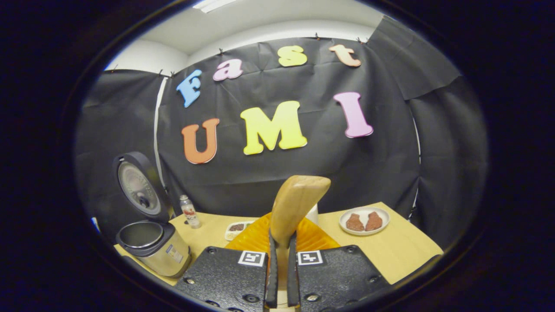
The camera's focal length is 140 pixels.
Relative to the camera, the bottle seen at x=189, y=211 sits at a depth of 49 cm.
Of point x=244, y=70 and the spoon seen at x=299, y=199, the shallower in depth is the spoon seen at x=299, y=199.
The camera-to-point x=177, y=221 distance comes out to 56 cm.
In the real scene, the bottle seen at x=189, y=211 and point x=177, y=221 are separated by 24 cm, point to point.
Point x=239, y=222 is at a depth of 57 cm.
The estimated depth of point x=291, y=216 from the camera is 9 cm.
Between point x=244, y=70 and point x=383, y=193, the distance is 128 cm.
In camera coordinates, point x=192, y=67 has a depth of 76 cm.
